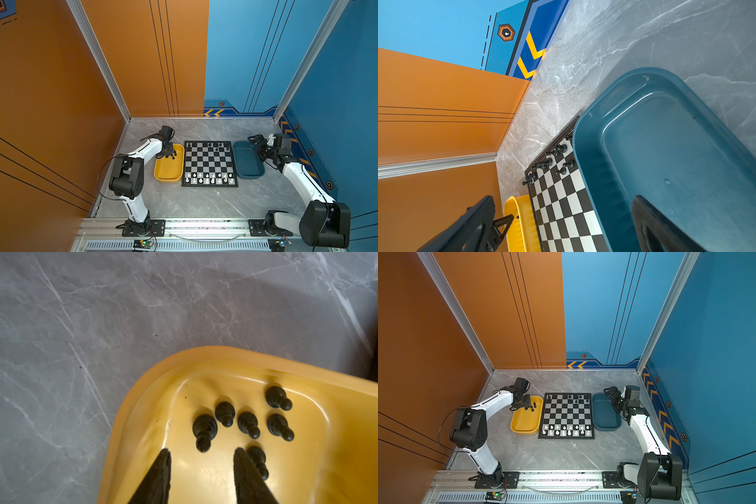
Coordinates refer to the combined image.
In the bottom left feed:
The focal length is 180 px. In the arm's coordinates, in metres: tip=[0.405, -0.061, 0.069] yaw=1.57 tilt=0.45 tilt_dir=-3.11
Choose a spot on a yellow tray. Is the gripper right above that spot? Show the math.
Yellow tray: pixel (230, 355)
Spot straight below the gripper: (202, 437)
Gap right in the picture: about 0.012 m
Gap up in the picture: about 0.052 m
Picture right, in the arm's axes = (cos(yaw), sin(yaw)) = (cos(1.57), sin(1.57)) = (0.001, 1.000)
Picture up, in the arm's axes = (-sin(yaw), cos(yaw)) = (-1.000, 0.001)
Move = gap right * picture right + gap up * picture up = 0.012 * (0.001, 1.000) + 0.052 * (-1.000, 0.001) = (-0.052, 0.012) m
Target = tip + move = (0.405, -0.061) + (-0.052, 0.012) = (0.353, -0.049) m
Distance to move = sqrt((-0.052)^2 + 0.012^2) = 0.053 m
Lined up (within 0.02 m)? 0.053 >= 0.02, so no
